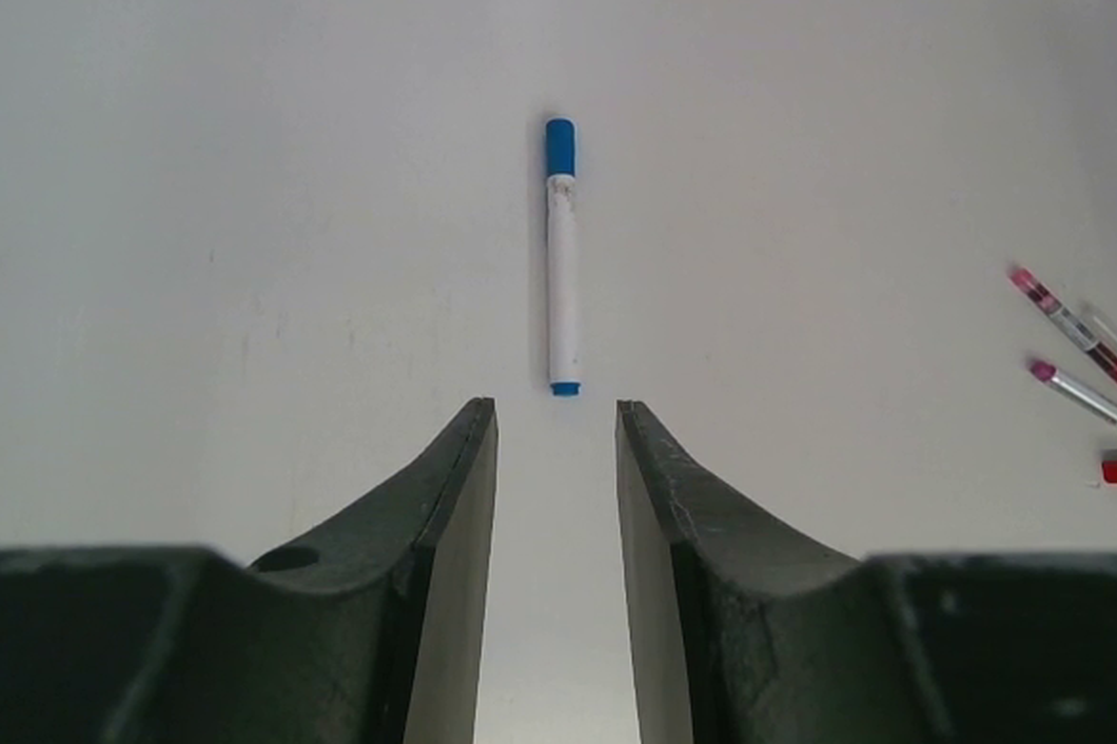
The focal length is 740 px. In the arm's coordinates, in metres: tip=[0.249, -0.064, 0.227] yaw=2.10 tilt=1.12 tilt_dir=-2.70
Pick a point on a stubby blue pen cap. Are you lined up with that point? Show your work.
Stubby blue pen cap: pixel (562, 141)
Going straight down, the gripper lands at: (481, 466)
Gap right in the image ≈ 0.038 m
Gap up in the image ≈ 0.166 m
Image right, in the arm's axes = (cos(yaw), sin(yaw)) = (cos(2.10), sin(2.10)) = (-0.505, 0.863)
Image up, in the arm's axes = (-sin(yaw), cos(yaw)) = (-0.863, -0.505)
Move = gap right × image right + gap up × image up = 0.038 × (-0.505, 0.863) + 0.166 × (-0.863, -0.505) = (-0.162, -0.051) m
Goal = tip + move = (0.249, -0.064) + (-0.162, -0.051) = (0.087, -0.115) m
Distance to move = √((-0.162)² + (-0.051)²) = 0.170 m
Lined up (within 0.02 m)? 0.170 ≥ 0.02, so no
